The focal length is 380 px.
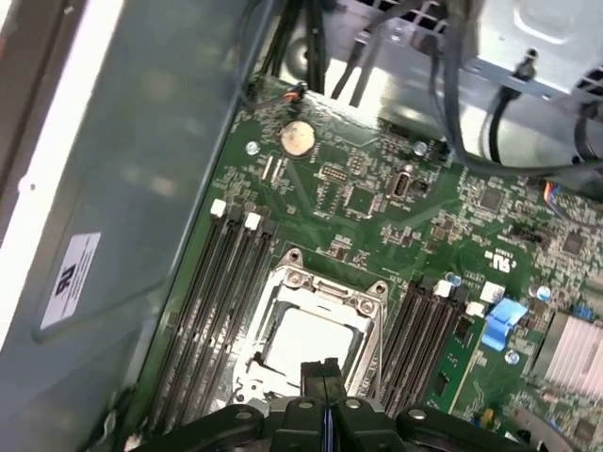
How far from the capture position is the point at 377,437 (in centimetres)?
9.1

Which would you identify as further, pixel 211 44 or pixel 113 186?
pixel 211 44

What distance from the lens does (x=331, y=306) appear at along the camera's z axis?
0.723 feet

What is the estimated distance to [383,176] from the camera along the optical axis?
0.740ft

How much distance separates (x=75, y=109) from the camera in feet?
0.25

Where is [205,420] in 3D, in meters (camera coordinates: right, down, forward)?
(-0.024, 0.049, 0.095)

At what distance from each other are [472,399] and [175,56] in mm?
246

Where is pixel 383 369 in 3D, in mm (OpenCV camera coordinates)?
(51, 85, 226)

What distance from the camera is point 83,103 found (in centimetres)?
7.5

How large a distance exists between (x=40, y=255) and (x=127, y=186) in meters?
0.06

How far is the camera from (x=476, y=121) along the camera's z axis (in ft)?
0.78

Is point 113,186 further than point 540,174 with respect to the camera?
No

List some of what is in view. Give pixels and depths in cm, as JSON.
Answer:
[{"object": "green motherboard", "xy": [377, 207], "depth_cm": 22.6}, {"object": "cpu cover", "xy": [324, 288], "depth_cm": 22.2}]

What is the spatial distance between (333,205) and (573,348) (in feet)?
0.54

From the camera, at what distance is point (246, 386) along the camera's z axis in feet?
0.74

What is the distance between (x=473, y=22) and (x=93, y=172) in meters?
0.15

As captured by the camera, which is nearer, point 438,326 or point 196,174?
point 196,174

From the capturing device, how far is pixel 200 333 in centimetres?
22.6
